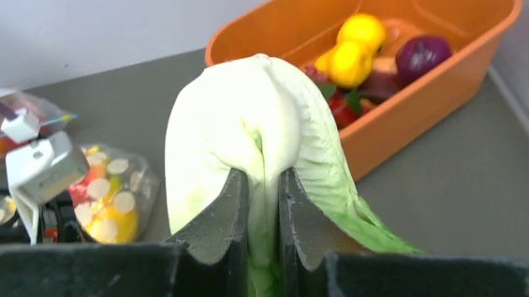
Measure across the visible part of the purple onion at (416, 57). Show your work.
True span ≈ 7.5 cm
Endpoints: (398, 69), (444, 39)
Span in pixels = √((444 - 398)² + (69 - 39)²) = 55 px
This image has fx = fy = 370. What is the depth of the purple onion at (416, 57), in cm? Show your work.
Distance = focal length · true span / span in pixels = 370 · 7.5 / 55 = 50.5 cm
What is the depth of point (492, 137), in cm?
52.5
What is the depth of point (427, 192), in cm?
49.7
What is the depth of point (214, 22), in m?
0.759
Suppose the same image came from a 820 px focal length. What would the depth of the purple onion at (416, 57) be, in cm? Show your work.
Distance = focal length · true span / span in pixels = 820 · 7.5 / 55 = 111.8 cm
